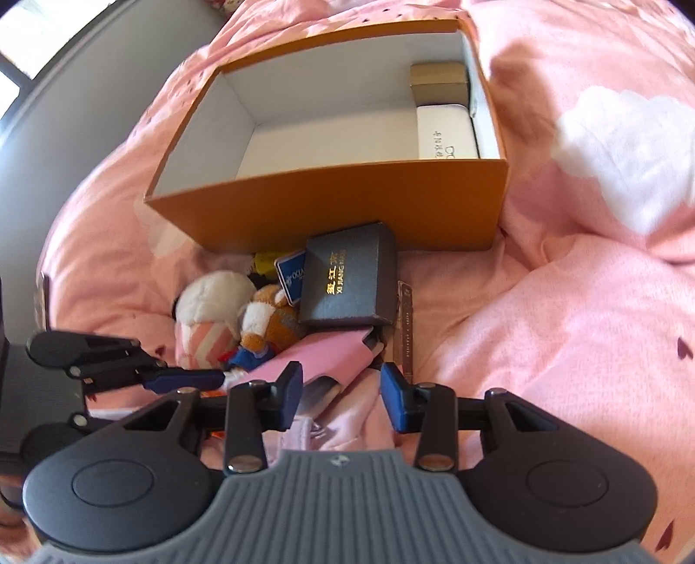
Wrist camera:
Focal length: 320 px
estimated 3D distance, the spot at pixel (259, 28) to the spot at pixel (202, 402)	767 mm
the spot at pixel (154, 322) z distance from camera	297 mm
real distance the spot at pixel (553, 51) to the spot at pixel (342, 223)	268 mm
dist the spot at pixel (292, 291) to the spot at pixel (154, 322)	161 mm
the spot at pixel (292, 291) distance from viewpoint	264 mm
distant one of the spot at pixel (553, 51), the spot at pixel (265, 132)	The spot at pixel (265, 132)
